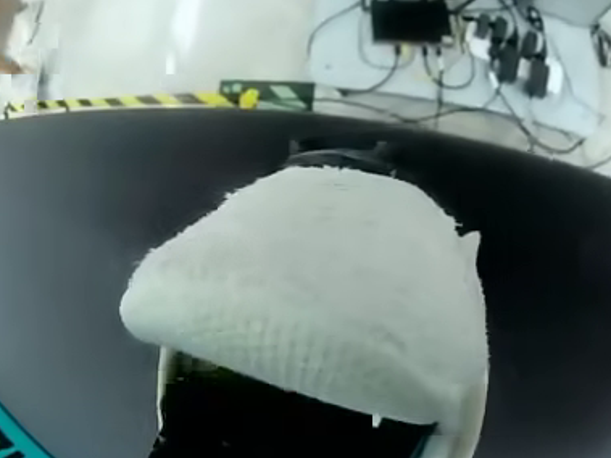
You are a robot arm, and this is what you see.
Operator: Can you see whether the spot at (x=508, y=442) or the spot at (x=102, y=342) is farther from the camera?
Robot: the spot at (x=102, y=342)
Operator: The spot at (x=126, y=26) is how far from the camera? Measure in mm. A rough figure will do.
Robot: 1011 mm
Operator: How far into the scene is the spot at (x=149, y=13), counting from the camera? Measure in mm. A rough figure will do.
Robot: 981 mm
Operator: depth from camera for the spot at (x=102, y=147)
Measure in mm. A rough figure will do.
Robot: 170 mm
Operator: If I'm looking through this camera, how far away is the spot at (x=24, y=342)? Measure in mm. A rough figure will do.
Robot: 214 mm
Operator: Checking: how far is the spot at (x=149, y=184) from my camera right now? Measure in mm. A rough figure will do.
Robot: 164 mm
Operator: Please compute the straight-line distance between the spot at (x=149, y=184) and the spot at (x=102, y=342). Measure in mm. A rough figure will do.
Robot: 113 mm
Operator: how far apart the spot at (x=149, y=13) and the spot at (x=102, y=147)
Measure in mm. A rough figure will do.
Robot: 1193 mm
